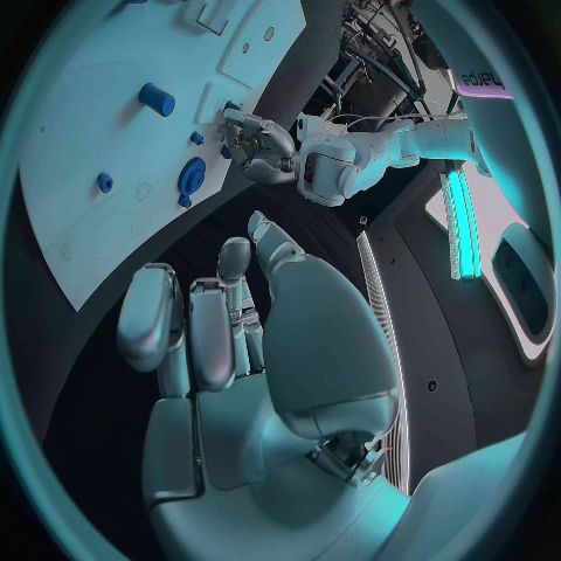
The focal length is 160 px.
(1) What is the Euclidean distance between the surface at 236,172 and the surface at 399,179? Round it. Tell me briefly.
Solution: roughly 3.1 m
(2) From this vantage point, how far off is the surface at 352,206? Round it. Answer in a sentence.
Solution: The depth is 2.8 m.
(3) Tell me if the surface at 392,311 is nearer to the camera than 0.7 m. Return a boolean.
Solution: False
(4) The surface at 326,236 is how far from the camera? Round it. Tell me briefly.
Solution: 2.0 m.
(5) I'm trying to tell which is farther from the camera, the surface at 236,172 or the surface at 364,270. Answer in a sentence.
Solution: The surface at 364,270 is the farther one.
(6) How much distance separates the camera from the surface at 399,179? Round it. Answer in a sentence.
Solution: It's about 2.1 m away.
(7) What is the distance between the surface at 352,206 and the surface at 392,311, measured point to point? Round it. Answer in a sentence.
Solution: It's about 1.9 m.
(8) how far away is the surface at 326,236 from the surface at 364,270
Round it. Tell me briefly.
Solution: Just about 0.8 m.
